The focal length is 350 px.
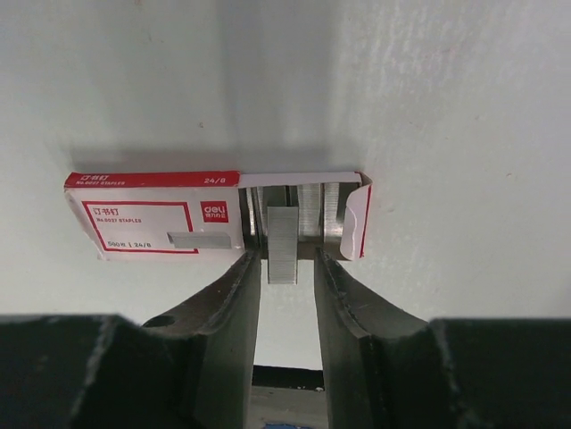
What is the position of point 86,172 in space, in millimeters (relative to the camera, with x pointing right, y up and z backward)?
(-83, 18, -143)

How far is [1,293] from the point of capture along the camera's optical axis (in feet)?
0.64

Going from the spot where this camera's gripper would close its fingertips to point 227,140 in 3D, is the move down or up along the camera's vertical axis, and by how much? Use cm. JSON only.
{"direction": "up", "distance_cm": 4.5}

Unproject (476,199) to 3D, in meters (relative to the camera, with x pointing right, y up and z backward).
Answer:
(0.077, 0.007, -0.142)

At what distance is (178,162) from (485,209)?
0.417ft

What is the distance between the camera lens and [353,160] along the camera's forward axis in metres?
0.13

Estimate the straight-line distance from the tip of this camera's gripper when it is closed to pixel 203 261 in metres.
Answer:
0.05

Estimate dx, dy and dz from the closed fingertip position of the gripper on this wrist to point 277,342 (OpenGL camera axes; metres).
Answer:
(-0.006, -0.059, -0.062)

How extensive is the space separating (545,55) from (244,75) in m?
0.10

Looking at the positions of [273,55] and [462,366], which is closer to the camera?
[462,366]

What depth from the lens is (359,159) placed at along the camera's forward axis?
0.13 metres

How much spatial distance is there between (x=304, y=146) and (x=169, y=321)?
0.266ft

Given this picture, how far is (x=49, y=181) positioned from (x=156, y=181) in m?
0.05

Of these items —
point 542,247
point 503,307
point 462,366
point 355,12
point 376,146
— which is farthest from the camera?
point 503,307

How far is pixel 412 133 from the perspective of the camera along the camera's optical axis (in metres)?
0.12

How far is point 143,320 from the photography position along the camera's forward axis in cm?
20.4

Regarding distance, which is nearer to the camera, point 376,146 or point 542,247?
point 376,146

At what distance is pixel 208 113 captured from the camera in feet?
0.41

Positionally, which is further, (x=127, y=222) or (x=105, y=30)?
(x=127, y=222)

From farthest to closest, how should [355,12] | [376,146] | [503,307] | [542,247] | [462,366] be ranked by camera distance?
[503,307] → [542,247] → [376,146] → [355,12] → [462,366]

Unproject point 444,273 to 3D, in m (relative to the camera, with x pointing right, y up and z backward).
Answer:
(0.076, -0.028, -0.170)

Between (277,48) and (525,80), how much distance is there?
81mm

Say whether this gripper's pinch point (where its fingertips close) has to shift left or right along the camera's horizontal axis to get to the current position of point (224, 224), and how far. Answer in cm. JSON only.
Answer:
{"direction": "left", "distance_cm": 2.6}

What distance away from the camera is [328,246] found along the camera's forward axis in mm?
158

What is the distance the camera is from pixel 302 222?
5.94 inches

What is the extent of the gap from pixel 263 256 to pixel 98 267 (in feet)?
0.29

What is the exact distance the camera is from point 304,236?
0.16 meters
